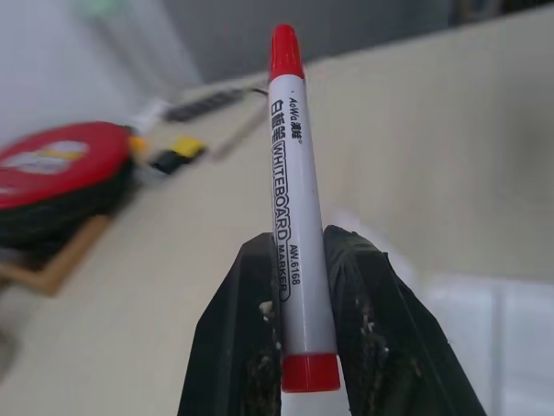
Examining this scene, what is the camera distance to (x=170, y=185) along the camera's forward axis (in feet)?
1.628

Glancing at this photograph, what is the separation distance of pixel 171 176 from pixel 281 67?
16.14 inches

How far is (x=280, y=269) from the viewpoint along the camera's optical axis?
3.51 inches

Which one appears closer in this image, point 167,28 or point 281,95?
point 281,95

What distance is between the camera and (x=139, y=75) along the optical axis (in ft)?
2.266

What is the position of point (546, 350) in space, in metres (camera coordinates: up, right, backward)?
(-0.081, 0.152, -0.203)

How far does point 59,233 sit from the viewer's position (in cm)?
46.1

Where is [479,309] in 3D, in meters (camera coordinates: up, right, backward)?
(-0.066, 0.130, -0.231)

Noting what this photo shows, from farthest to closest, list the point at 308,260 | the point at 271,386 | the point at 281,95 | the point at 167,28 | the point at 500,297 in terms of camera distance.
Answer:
1. the point at 167,28
2. the point at 500,297
3. the point at 281,95
4. the point at 308,260
5. the point at 271,386

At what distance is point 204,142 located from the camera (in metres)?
0.539

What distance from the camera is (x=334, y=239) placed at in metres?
0.089

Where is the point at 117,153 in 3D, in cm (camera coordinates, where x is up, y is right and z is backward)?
(7.2, -21.2, -47.7)

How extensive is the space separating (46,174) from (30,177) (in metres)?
0.017

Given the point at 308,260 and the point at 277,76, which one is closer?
the point at 308,260

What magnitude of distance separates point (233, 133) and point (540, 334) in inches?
16.73

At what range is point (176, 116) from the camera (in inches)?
25.17

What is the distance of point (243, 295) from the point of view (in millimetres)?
67

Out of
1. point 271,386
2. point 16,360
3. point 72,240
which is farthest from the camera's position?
point 72,240

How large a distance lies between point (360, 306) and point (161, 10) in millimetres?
901

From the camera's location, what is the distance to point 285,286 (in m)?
0.086

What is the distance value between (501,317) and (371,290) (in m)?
0.205

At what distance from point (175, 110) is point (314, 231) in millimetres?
620

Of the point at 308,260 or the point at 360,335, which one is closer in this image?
the point at 360,335
